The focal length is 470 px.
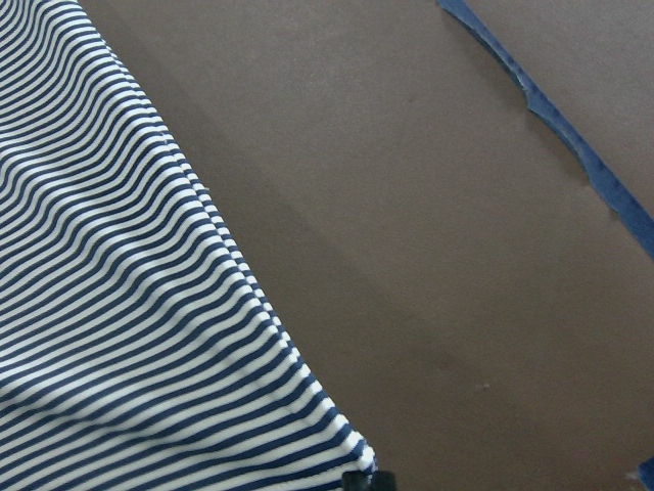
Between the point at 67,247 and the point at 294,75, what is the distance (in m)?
0.13

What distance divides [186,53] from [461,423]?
0.22 metres

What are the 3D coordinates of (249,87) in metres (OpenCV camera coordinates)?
(-0.039, -0.078, 0.234)

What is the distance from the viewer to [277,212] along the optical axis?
8.58 inches

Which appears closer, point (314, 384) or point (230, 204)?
point (314, 384)

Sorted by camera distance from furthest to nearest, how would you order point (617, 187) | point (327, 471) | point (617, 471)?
point (617, 187) > point (617, 471) > point (327, 471)

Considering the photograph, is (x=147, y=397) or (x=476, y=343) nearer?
(x=147, y=397)

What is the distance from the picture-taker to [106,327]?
18.6 centimetres

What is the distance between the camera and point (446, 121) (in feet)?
0.70

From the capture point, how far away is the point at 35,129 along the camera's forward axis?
22.5 centimetres

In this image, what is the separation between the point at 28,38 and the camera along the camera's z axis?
235 millimetres

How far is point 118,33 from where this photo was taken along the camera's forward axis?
25.5 centimetres

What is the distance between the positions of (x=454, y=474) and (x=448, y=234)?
9.5 cm

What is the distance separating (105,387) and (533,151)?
198mm

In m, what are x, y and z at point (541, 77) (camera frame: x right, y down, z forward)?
(0.095, -0.075, 0.211)

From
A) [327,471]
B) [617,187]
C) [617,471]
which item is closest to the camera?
[327,471]

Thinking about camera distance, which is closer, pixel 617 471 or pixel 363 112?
pixel 617 471

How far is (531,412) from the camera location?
0.602 ft

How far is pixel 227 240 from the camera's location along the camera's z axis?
7.26 inches

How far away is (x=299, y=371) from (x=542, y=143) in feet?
0.46

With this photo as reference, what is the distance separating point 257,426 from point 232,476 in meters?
0.02

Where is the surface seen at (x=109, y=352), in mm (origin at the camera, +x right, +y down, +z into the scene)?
(-84, 42, 182)

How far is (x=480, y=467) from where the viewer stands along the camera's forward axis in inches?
7.17
